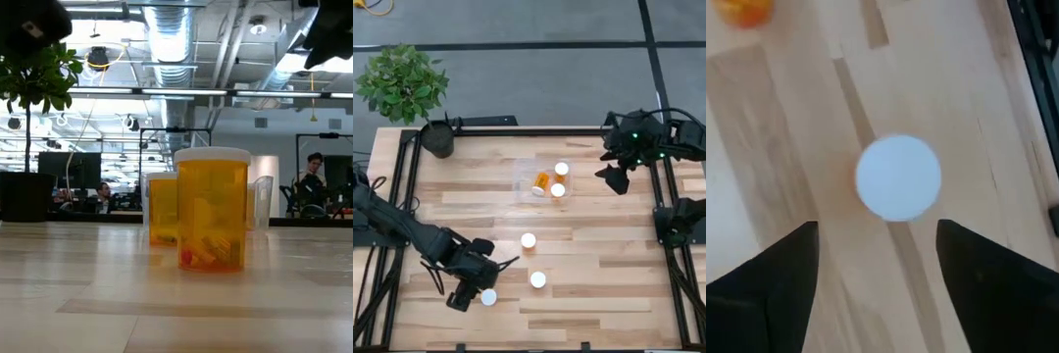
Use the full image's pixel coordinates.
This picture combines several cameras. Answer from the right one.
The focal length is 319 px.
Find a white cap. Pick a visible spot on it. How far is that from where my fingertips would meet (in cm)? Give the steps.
Where the fingertips would meet: at (881, 235), depth ≈ 11.0 cm
White cap: at (898, 177), depth ≈ 16.7 cm
Forward = object depth - fingertip depth = 16.7 - 11.0 = 5.7 cm
Right of the fingertips ≈ 1.4 cm
Down from the fingertips ≈ -2.0 cm
Straight-line distance = √(forward² + right² + down²) = √(5.7² + 1.4² + (-2.0)²) = 6.2 cm
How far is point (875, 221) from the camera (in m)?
0.232
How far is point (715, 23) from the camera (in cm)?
21.4
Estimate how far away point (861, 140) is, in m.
0.229
